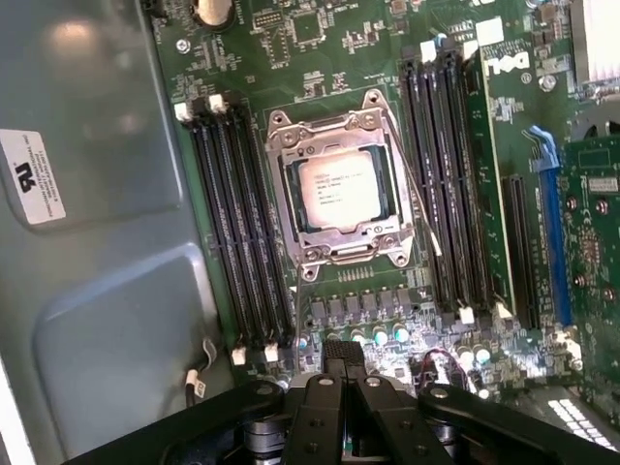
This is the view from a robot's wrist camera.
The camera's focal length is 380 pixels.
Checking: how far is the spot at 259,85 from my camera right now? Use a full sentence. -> From the viewpoint of this photo, the spot at 259,85 is 22.0 centimeters away.
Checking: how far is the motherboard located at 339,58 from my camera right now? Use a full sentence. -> From the viewpoint of this photo, the motherboard located at 339,58 is 21.3 centimeters away.
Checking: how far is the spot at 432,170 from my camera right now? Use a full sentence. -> From the viewpoint of this photo, the spot at 432,170 is 21.6 centimeters away.
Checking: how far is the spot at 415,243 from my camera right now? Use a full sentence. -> From the viewpoint of this photo, the spot at 415,243 is 22.5 centimeters away.
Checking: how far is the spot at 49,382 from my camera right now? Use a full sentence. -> From the viewpoint of this photo, the spot at 49,382 is 11.9 centimeters away.
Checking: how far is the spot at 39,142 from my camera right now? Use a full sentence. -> From the viewpoint of this photo, the spot at 39,142 is 12.8 centimeters away.
